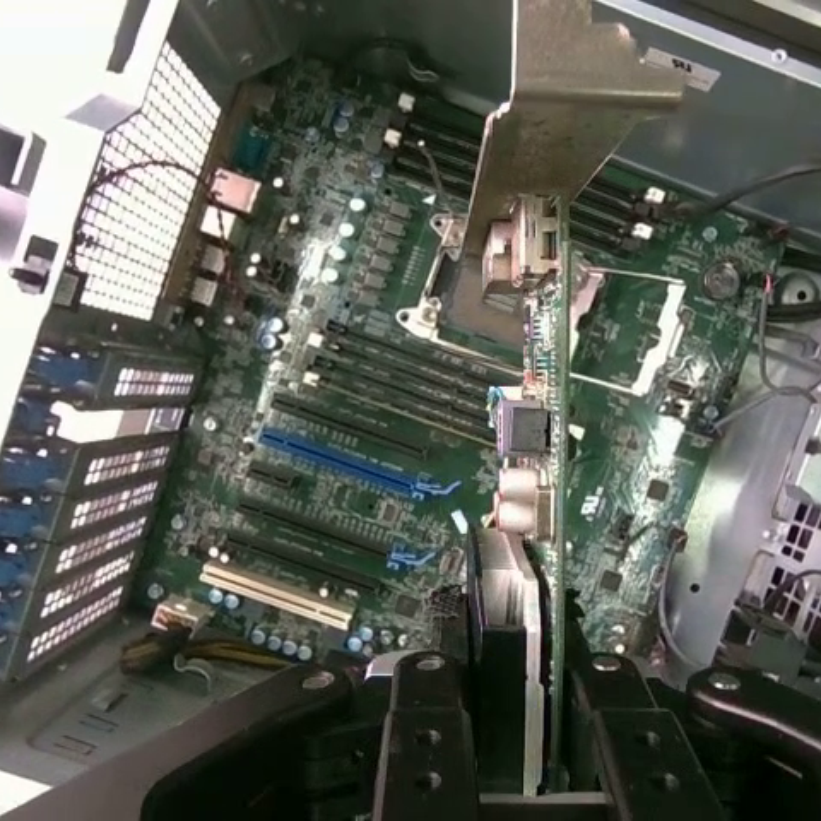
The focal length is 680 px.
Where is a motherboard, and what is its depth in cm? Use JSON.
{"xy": [334, 478], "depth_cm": 37.9}
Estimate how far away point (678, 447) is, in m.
0.384
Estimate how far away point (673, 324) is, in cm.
32.9
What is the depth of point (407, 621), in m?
0.383
